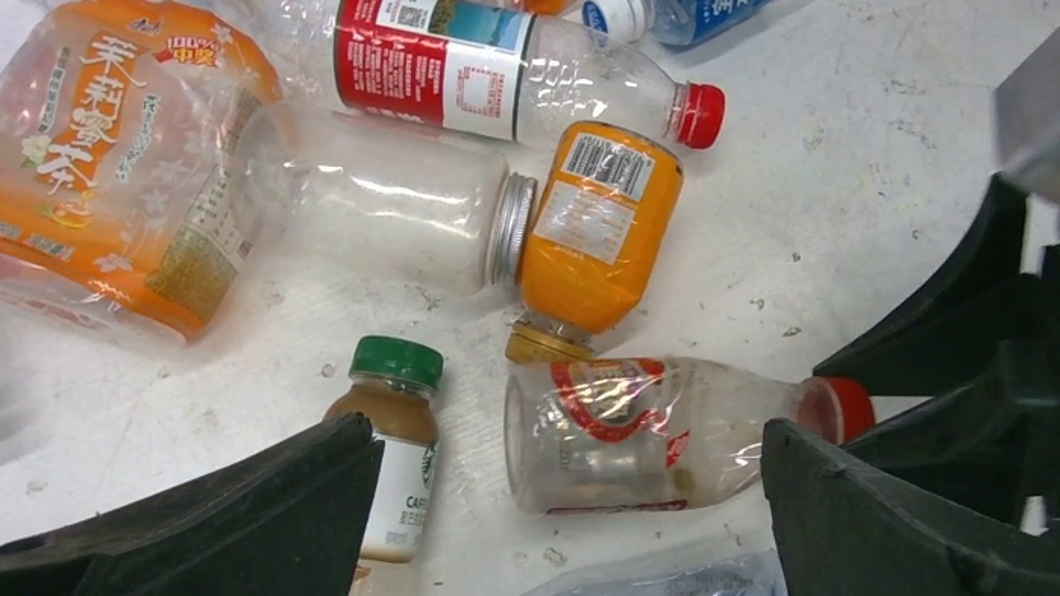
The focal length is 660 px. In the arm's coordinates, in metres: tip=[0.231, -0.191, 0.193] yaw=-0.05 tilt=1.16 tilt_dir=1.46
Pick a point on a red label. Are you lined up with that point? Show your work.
Red label: pixel (607, 390)
Spot straight below the gripper: (538, 468)
Gap right in the image ≈ 0.024 m
Gap up in the image ≈ 0.028 m
Image right, in the arm's axes = (cos(yaw), sin(yaw)) = (cos(-0.05), sin(-0.05)) = (0.999, -0.050)
Image up, in the arm's axes = (-sin(yaw), cos(yaw)) = (0.050, 0.999)
Move = gap right × image right + gap up × image up = 0.024 × (0.999, -0.050) + 0.028 × (0.050, 0.999) = (0.025, 0.027) m
Goal = tip + move = (0.231, -0.191) + (0.025, 0.027) = (0.256, -0.164) m
Length of the move = √(0.025² + 0.027²) = 0.037 m
Lined up (within 0.02 m)? 0.037 ≥ 0.02, so no
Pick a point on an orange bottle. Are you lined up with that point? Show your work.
Orange bottle: pixel (611, 193)
Spot straight below the gripper: (538, 468)
Gap right in the image ≈ 0.029 m
Gap up in the image ≈ 0.121 m
Image right, in the arm's axes = (cos(yaw), sin(yaw)) = (cos(-0.05), sin(-0.05)) = (0.999, -0.050)
Image up, in the arm's axes = (-sin(yaw), cos(yaw)) = (0.050, 0.999)
Move = gap right × image right + gap up × image up = 0.029 × (0.999, -0.050) + 0.121 × (0.050, 0.999) = (0.035, 0.119) m
Goal = tip + move = (0.231, -0.191) + (0.035, 0.119) = (0.266, -0.072) m
Length of the move = √(0.035² + 0.119²) = 0.124 m
Lined up (within 0.02 m)? 0.124 ≥ 0.02, so no
